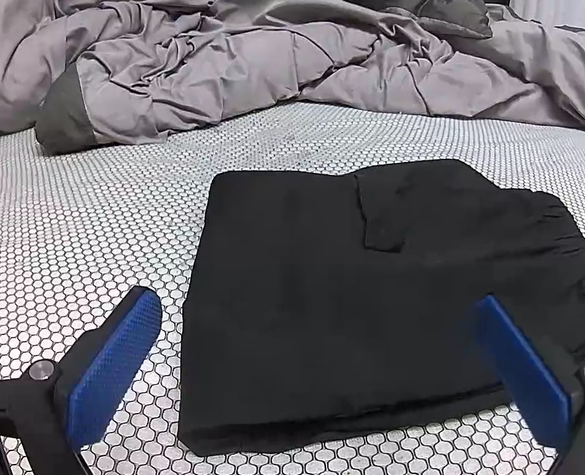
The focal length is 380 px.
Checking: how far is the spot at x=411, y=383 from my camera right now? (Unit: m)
0.21 m
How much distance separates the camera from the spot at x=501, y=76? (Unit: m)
0.67 m
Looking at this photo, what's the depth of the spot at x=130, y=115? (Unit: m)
0.48 m
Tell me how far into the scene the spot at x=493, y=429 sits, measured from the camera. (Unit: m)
0.19 m
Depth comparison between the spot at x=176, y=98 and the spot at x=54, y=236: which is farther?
The spot at x=176, y=98
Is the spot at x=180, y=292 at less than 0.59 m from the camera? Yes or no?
Yes
